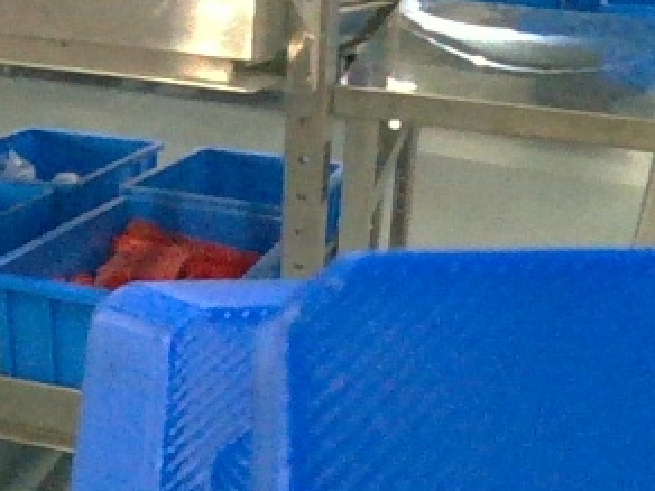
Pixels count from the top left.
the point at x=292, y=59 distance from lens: 109.7 centimeters.
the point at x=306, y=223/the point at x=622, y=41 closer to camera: The point at x=306, y=223.
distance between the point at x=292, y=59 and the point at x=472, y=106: 22.1 centimeters.
